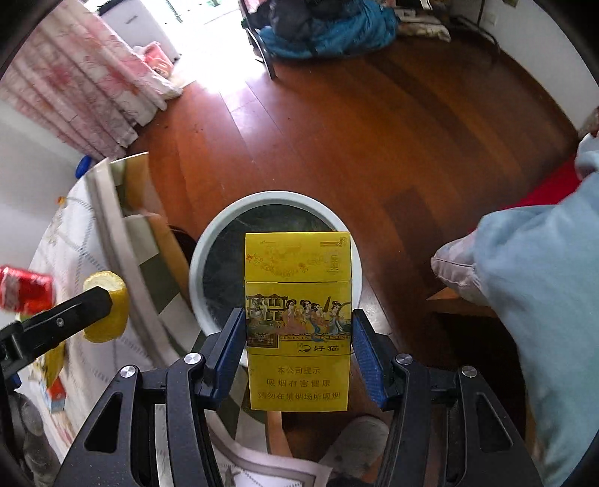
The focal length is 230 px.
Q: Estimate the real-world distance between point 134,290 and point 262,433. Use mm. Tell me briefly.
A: Roughly 335 mm in a straight line.
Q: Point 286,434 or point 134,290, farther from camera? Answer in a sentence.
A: It would be point 286,434.
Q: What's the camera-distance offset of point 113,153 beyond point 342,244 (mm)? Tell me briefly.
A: Around 645 mm deeper.
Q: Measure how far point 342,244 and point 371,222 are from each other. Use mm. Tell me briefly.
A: Straight line: 476 mm.
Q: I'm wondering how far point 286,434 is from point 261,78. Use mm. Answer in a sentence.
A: That's roughly 1249 mm.
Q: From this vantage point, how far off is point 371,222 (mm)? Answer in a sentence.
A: I'd estimate 556 mm.
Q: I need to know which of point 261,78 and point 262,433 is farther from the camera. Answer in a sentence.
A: My answer is point 261,78.
